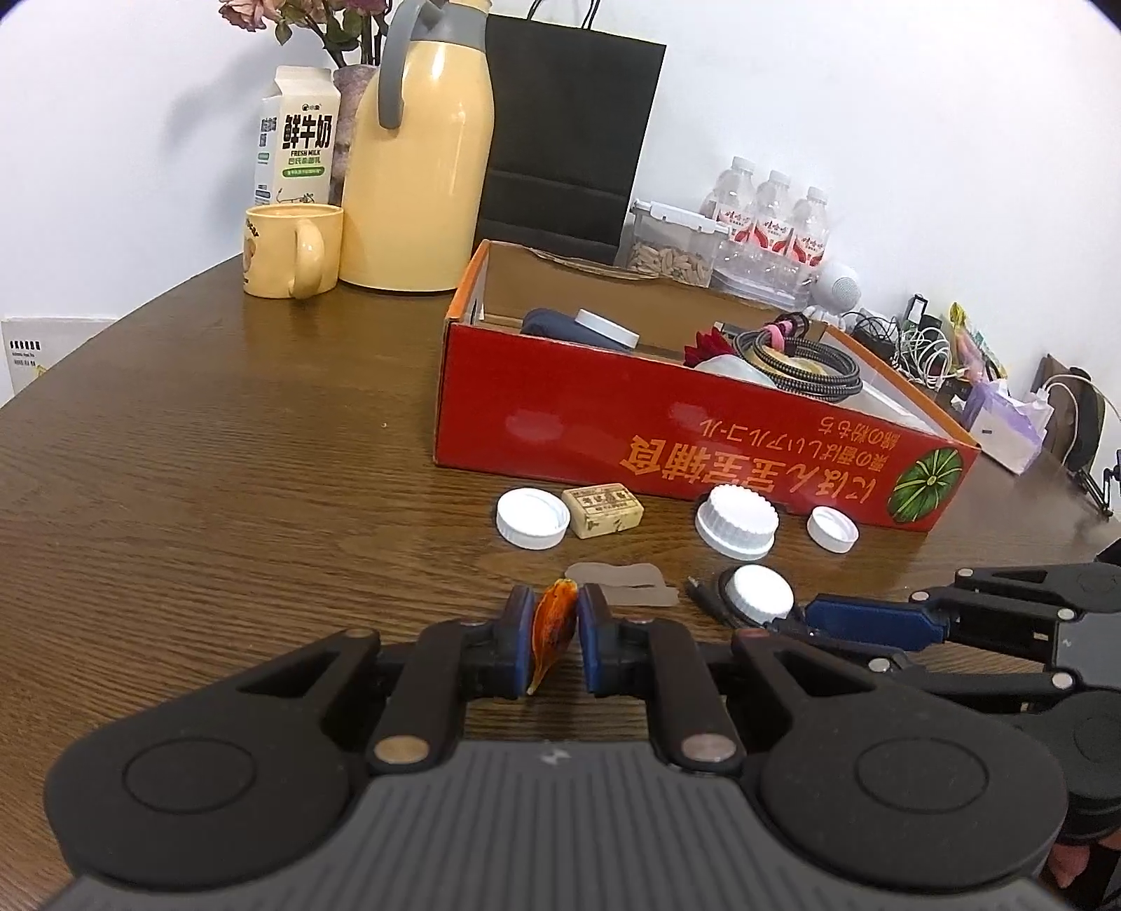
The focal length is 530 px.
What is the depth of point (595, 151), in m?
0.521
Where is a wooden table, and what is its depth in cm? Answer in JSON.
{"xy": [245, 491], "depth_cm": 19.9}
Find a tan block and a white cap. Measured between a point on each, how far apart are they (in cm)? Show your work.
Tan block: pixel (602, 512), depth ≈ 22.1 cm
White cap: pixel (531, 517), depth ≈ 21.3 cm
Offset across the image ≈ 3.0 cm
Depth offset = 22.1 − 21.3 = 0.8 cm
Total distance = √(offset across the image² + depth offset²) = √(3.0² + 0.8²) = 3.1 cm
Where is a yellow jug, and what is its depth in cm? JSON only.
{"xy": [420, 162], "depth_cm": 39.8}
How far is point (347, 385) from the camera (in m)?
0.293
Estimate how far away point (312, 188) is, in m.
0.473
